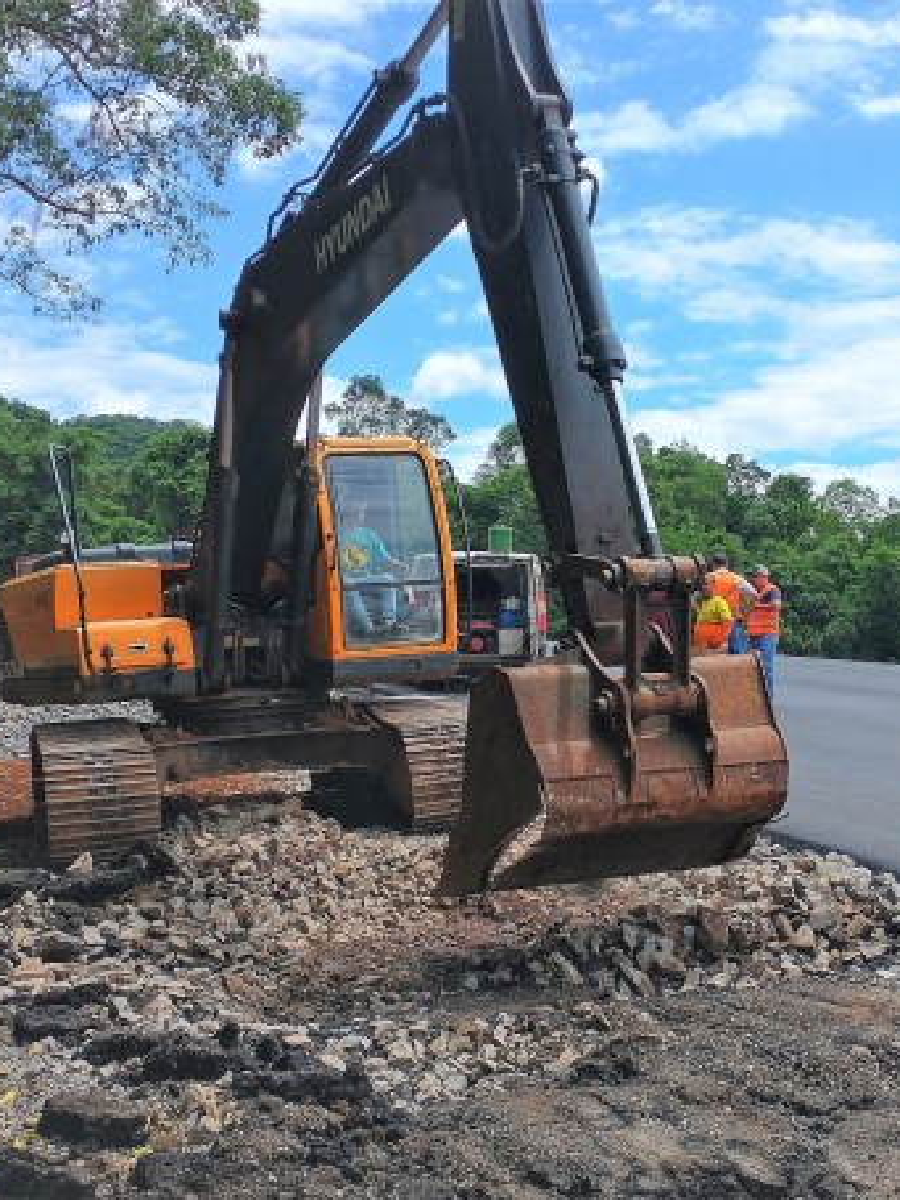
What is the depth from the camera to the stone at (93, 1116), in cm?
460.5
